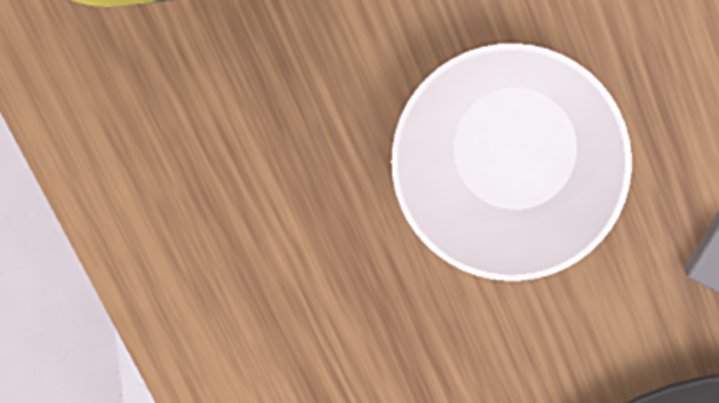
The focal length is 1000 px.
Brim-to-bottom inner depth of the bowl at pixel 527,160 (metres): 0.035
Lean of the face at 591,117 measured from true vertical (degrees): 27
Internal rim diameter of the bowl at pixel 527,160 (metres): 0.085
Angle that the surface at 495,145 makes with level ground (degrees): 0
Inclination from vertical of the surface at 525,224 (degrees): 28
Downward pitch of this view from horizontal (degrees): 72
